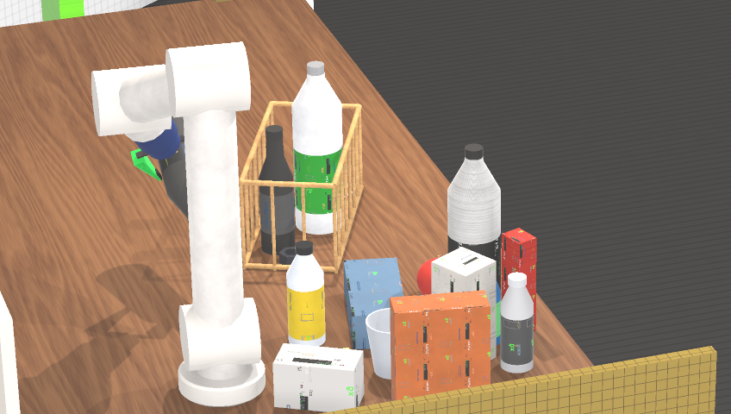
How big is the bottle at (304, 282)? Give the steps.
Physical size ≈ 17.7 cm
Edges: (303, 240), (307, 344)
Size in the image = √((307 − 303)² + (344 − 240)²) = 104 px
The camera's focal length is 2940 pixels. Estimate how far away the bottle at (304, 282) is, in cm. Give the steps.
Depth = focal length × physical size ÷ size in the image = 2940 × 17.7 ÷ 104 = 500.4 cm
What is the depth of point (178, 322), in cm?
495.3
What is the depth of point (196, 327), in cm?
465.4
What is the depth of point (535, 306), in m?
4.881
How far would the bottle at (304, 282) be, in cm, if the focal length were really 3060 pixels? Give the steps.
Depth = focal length × physical size ÷ size in the image = 3060 × 17.7 ÷ 104 = 520.8 cm
